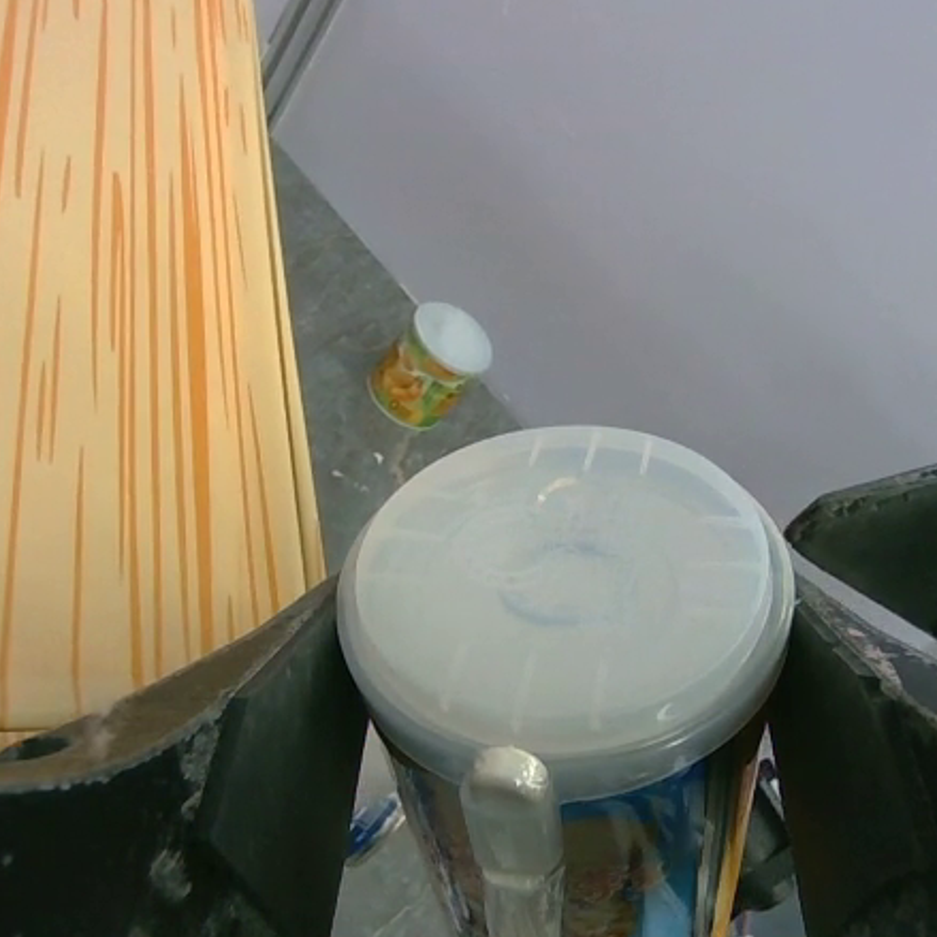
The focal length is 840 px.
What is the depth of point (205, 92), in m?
0.28
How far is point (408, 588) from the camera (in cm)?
11.4
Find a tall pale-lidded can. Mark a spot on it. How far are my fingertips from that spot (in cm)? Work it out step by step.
Where the fingertips would meet: pixel (567, 580), depth ≈ 14.9 cm
Tall pale-lidded can: pixel (570, 596), depth ≈ 11.2 cm
Ahead = object depth − fingertip depth = 11.2 − 14.9 = -3.7 cm
Right of the fingertips ≈ 0.1 cm
Down from the fingertips ≈ -0.3 cm
Straight-line distance = √(ahead² + right² + down²) = √((-3.7)² + 0.1² + (-0.3)²) = 3.7 cm
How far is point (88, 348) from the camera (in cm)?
20.1
